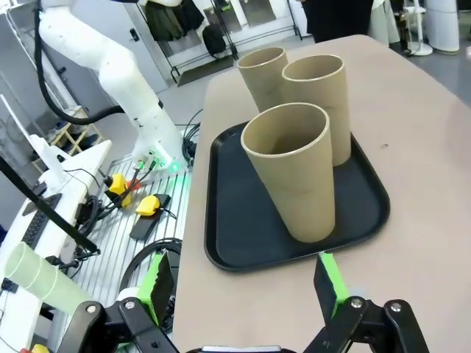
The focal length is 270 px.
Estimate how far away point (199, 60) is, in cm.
383.6
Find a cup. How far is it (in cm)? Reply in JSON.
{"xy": [285, 141], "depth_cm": 30.6}
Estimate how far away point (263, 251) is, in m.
0.349
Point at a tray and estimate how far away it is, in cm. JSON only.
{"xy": [247, 238], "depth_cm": 37.8}
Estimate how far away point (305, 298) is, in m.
0.274
